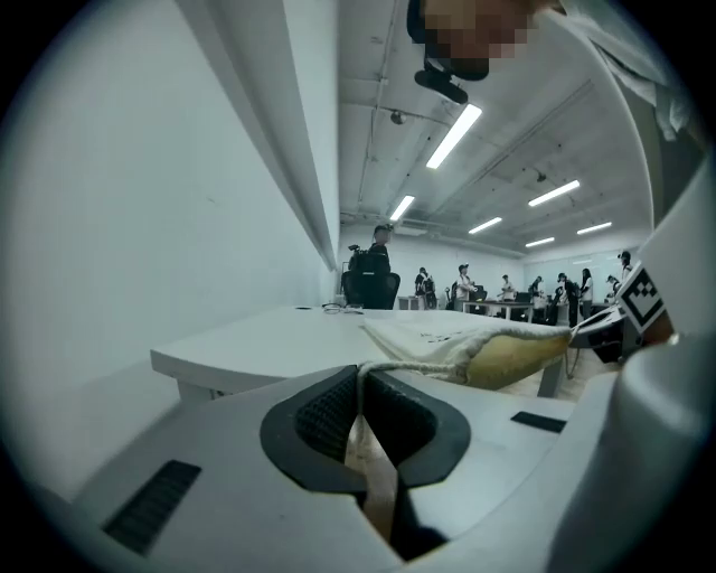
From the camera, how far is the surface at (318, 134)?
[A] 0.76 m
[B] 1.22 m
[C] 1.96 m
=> [A]
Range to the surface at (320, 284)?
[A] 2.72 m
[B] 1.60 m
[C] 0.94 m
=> [A]
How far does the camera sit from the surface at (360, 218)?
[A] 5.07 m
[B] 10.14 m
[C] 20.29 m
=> [A]
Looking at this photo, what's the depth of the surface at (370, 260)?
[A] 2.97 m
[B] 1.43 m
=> [B]
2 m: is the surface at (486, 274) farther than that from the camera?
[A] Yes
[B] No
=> [A]
